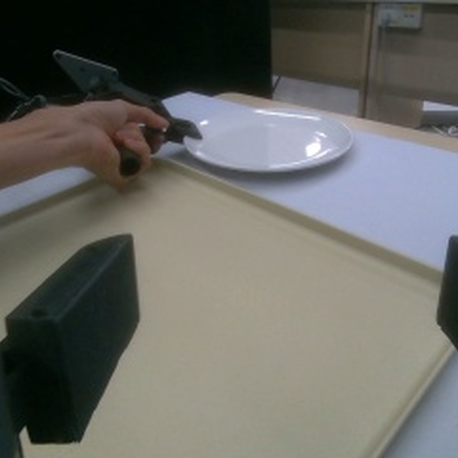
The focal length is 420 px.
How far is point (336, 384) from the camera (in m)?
0.229
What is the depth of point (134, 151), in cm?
41.8
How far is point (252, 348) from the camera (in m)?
0.255
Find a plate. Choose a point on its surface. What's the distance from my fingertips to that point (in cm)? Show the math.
Where the fingertips would meet: at (282, 252), depth ~ 11.2 cm
Plate: at (260, 140), depth ~ 51.8 cm
Forward = object depth - fingertip depth = 51.8 - 11.2 = 40.6 cm
Right of the fingertips ~ 0.5 cm
Down from the fingertips ~ -11.7 cm
Total distance = sqrt(forward**2 + right**2 + down**2) = sqrt(40.6**2 + 0.5**2 + (-11.7)**2) = 42.3 cm
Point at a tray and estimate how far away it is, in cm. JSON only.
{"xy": [287, 352], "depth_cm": 25.0}
